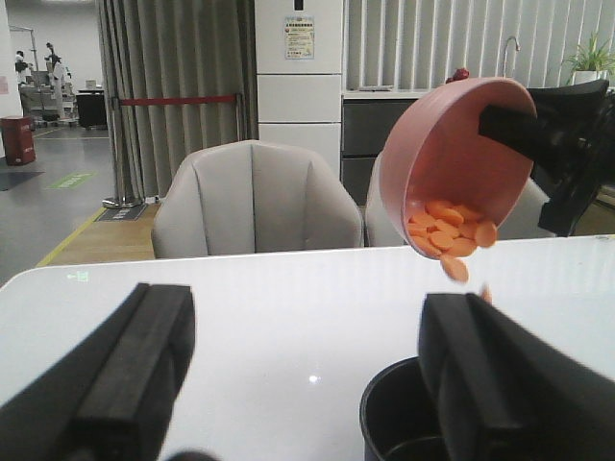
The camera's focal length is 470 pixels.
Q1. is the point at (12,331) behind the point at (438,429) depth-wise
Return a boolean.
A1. True

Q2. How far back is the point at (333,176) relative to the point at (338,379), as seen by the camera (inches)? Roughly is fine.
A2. 25 in.

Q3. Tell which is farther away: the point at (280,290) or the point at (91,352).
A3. The point at (280,290).

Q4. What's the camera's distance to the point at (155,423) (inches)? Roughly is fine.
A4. 3 in.

